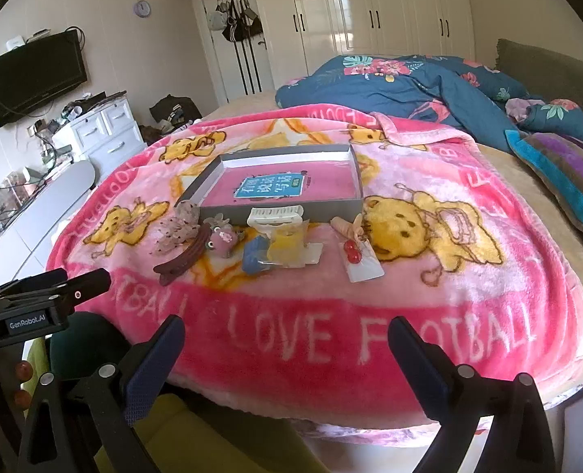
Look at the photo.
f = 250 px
From the viewpoint of this photo, the spot at pixel x=151, y=298 is 29.3 centimetres away.
Between the spot at pixel x=195, y=446 and the spot at pixel x=236, y=78, the lens is nearest to the spot at pixel x=195, y=446.
Relative to the spot at pixel x=284, y=241, the spot at pixel x=211, y=85 is further back by 269.2 centimetres.
Along the camera's viewing axis, the spot at pixel x=258, y=153 is 54.4 centimetres out.
The spot at pixel x=425, y=385 is at a depth of 6.7 centimetres.
From the spot at pixel x=425, y=385 to the spot at pixel x=236, y=78 it is 380.5 centimetres.
